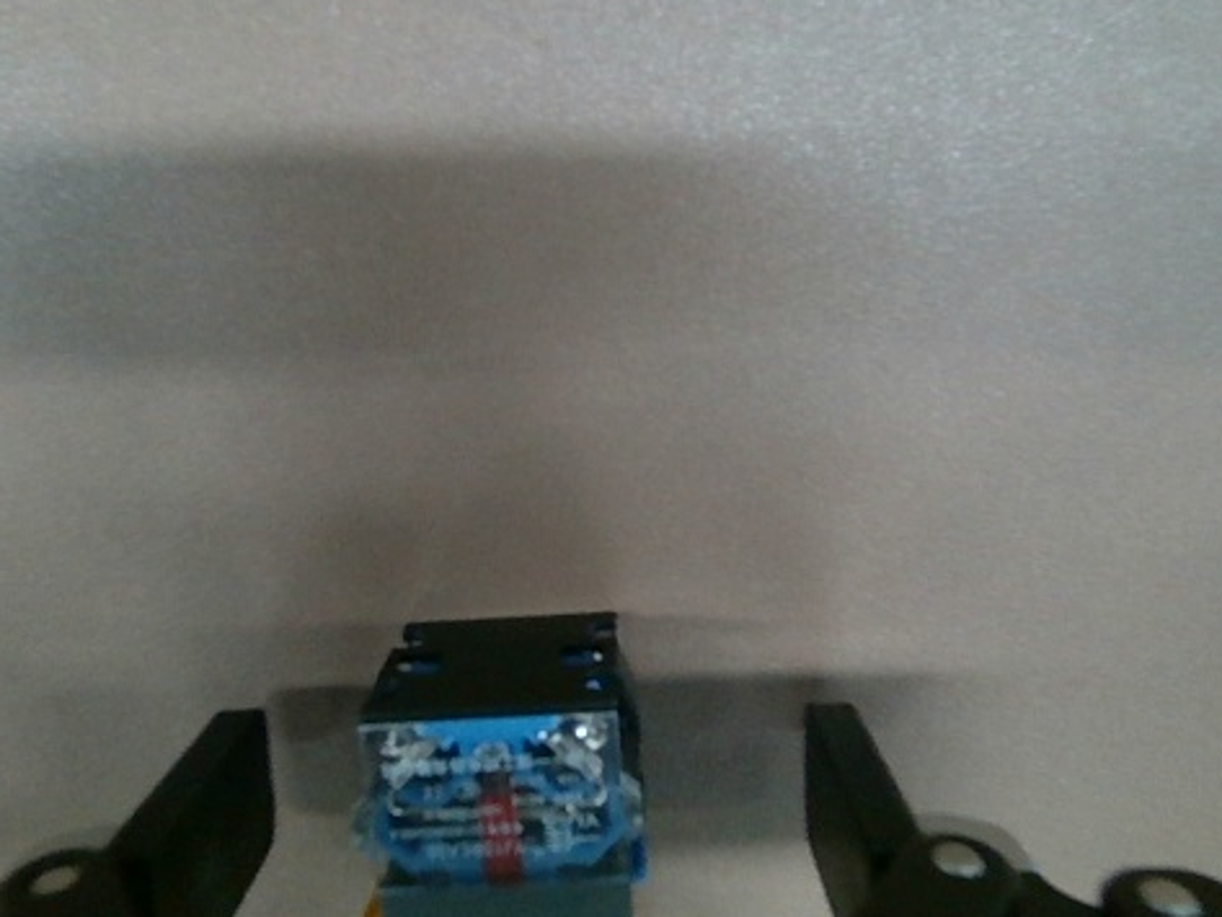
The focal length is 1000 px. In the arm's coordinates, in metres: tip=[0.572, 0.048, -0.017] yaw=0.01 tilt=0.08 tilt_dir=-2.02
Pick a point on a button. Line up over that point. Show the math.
Button: pixel (505, 781)
Spot straight below the gripper: (537, 732)
Gap right in the picture ≈ 0.000 m
Gap up in the picture ≈ 0.016 m, after correcting for the viewing angle (in raw pixels, the point is below the landing spot)
Picture right, in the arm's axes = (cos(yaw), sin(yaw)) = (cos(0.01), sin(0.01)) = (1.000, 0.010)
Picture up, in the arm's axes = (-sin(yaw), cos(yaw)) = (-0.010, 1.000)
Move = gap right × picture right + gap up × picture up = 0.000 × (1.000, 0.010) + 0.016 × (-0.010, 1.000) = (0.000, 0.016) m
New position = tip + move = (0.572, 0.048) + (0.000, 0.016) = (0.572, 0.064) m
Distance to move = √(0.000² + 0.016²) = 0.016 m
Lined up before moving (within 0.02 m)? 0.016 < 0.02, so yes
